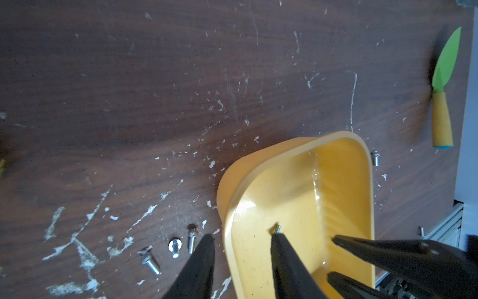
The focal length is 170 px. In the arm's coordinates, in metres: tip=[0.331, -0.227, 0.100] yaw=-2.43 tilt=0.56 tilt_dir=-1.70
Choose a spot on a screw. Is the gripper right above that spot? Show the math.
Screw: pixel (175, 244)
Going straight down, the gripper lands at: (232, 230)
Offset right in the picture ~ -0.032 m
Offset up in the picture ~ -0.045 m
Picture right, in the arm's axes = (cos(yaw), sin(yaw)) = (cos(-2.43), sin(-2.43)) = (-0.757, -0.653)
Picture up, in the arm's axes = (-sin(yaw), cos(yaw)) = (0.653, -0.757)
Move = offset right * picture right + offset up * picture up = -0.032 * (-0.757, -0.653) + (-0.045) * (0.653, -0.757) = (-0.005, 0.055) m
Goal = tip + move = (0.331, -0.227) + (-0.005, 0.055) = (0.326, -0.172) m
Length of the move = sqrt((-0.005)**2 + 0.055**2) = 0.055 m
Lined up (within 0.02 m)? 0.055 >= 0.02, so no
